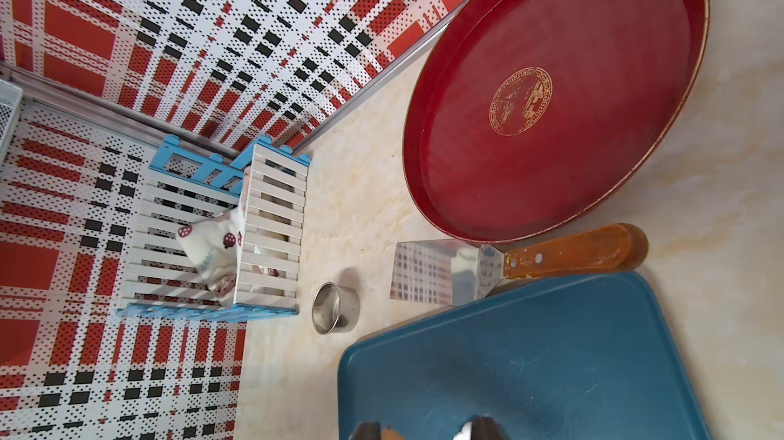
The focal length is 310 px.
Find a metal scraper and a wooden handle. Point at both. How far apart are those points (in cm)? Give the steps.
Metal scraper: pixel (445, 272), depth: about 36.3 cm
Wooden handle: pixel (610, 249), depth: about 17.3 cm
Offset across the image: about 7.7 cm
Depth offset = 36.3 - 17.3 = 19.0 cm
Straight-line distance = sqrt(offset across the image^2 + depth offset^2) = sqrt(7.7^2 + 19.0^2) = 20.5 cm
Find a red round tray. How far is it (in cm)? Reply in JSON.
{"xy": [554, 84], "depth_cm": 31.2}
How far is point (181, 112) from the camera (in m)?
0.65
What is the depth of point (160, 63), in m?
0.54
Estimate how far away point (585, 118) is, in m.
0.29
